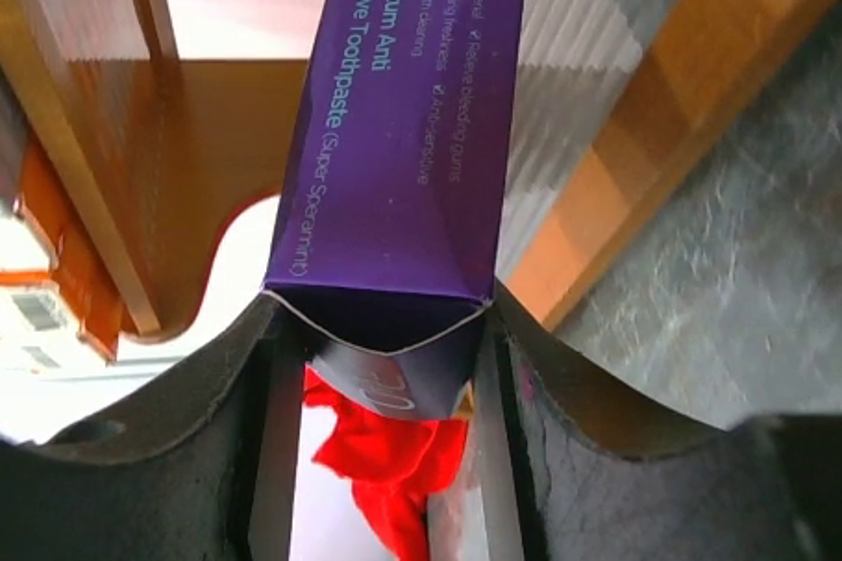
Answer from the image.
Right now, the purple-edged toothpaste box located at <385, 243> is 34 millimeters from the gripper tips.
